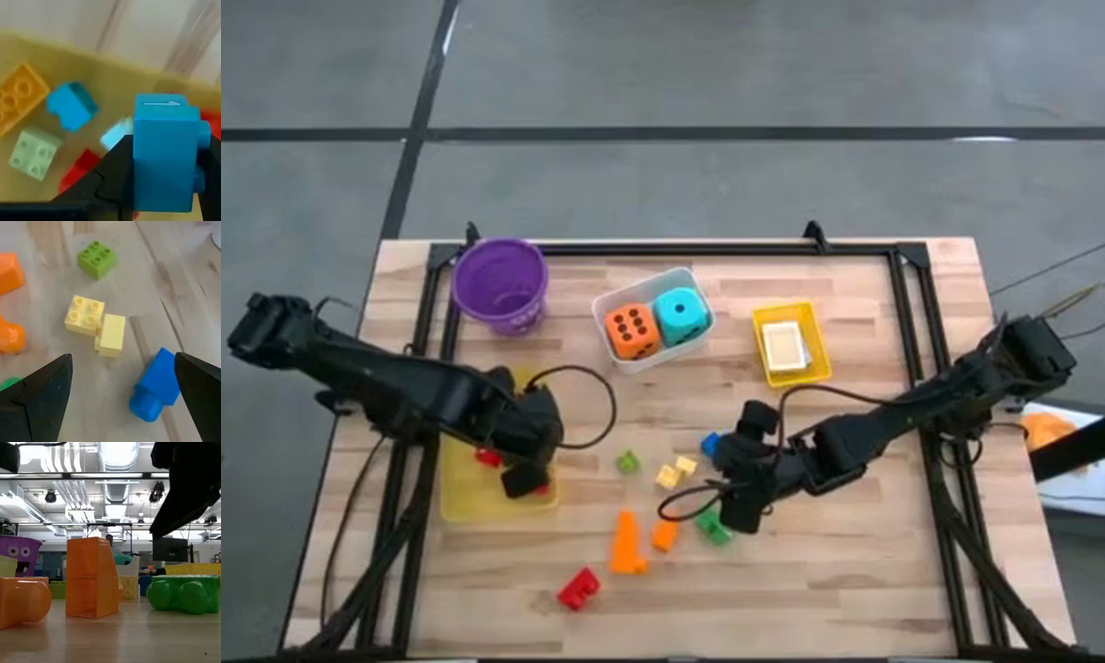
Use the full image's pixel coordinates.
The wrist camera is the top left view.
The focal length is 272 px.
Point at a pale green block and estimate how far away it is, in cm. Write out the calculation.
Position in the image: (33, 151)
Edges: (24, 172), (42, 133)
Apparent size = √((42 - 24)² + (172 - 133)²) = 43 px
True size ≈ 3.5 cm
Depth = focal length · true size / apparent size = 272 · 3.5 / 43 = 22.1 cm
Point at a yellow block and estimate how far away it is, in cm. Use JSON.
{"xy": [10, 95], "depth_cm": 20.9}
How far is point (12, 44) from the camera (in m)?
0.228
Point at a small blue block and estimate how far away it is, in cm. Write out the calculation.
Position in the image: (71, 105)
Edges: (57, 88), (86, 122)
Apparent size = √((86 - 57)² + (122 - 88)²) = 45 px
True size ≈ 3.3 cm
Depth = focal length · true size / apparent size = 272 · 3.3 / 45 = 19.9 cm
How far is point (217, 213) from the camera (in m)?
0.074
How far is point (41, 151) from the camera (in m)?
0.216
